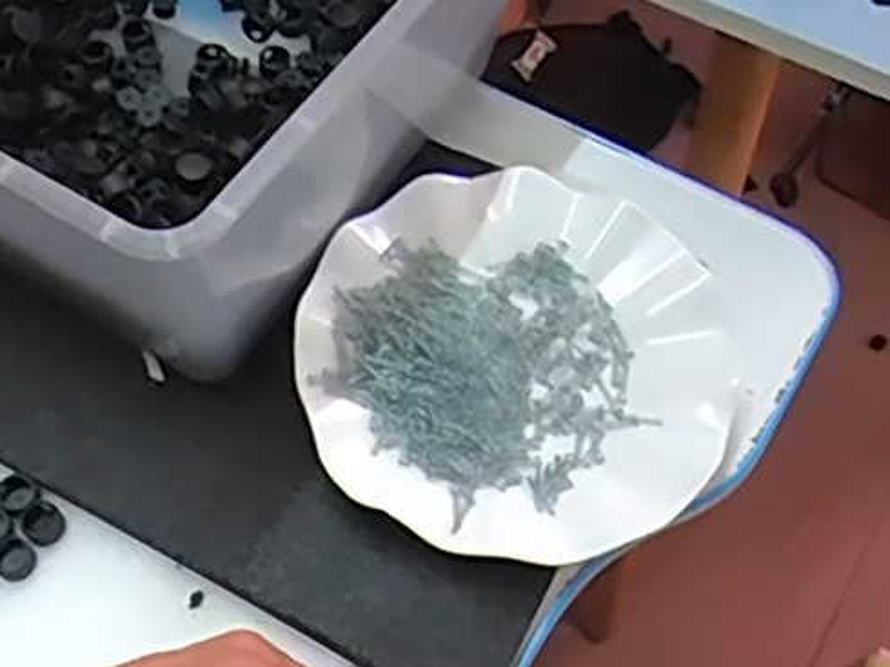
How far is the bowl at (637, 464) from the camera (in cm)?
45.2
